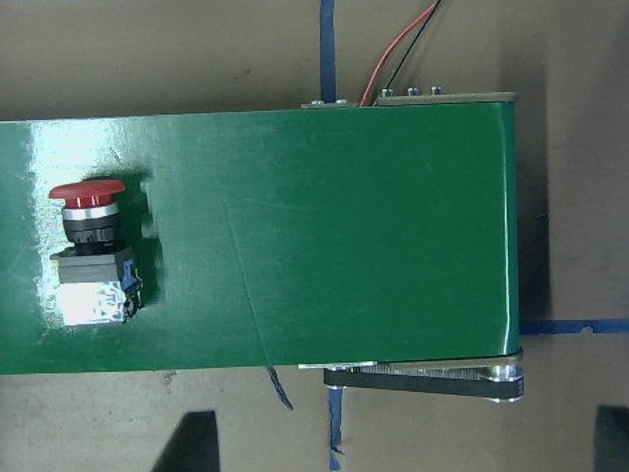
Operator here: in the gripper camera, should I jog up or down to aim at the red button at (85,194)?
Up
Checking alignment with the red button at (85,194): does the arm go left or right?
Left
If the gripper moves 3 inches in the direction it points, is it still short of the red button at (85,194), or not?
Yes
